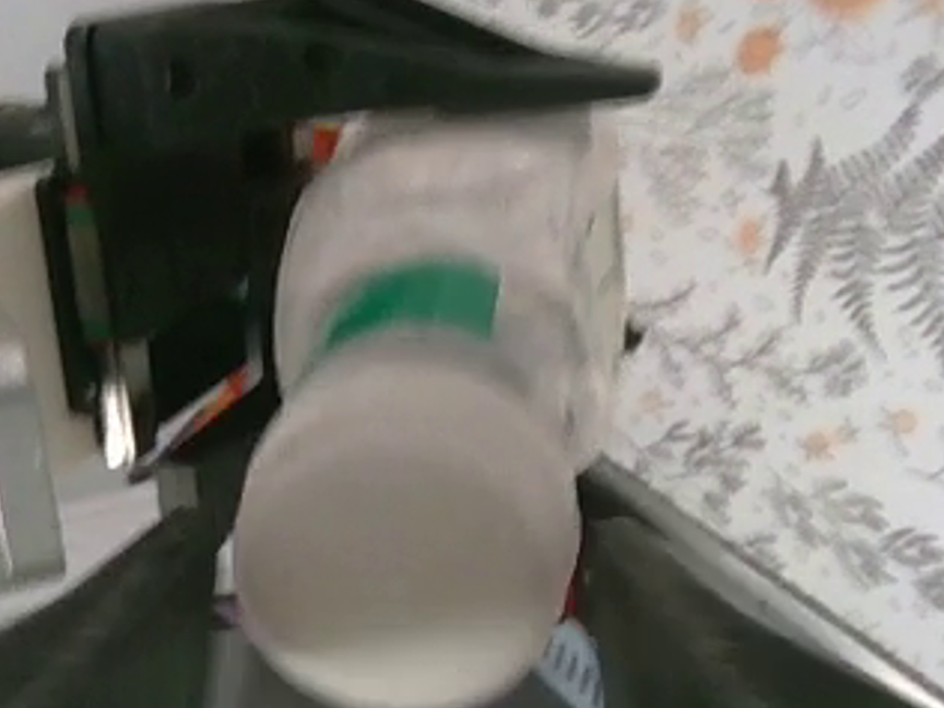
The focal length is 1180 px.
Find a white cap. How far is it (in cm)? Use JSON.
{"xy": [404, 518], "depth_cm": 13.1}
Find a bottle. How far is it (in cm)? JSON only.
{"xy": [452, 252], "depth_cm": 18.5}
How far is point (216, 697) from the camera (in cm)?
101.0
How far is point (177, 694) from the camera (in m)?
0.11
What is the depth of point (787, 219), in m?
0.51
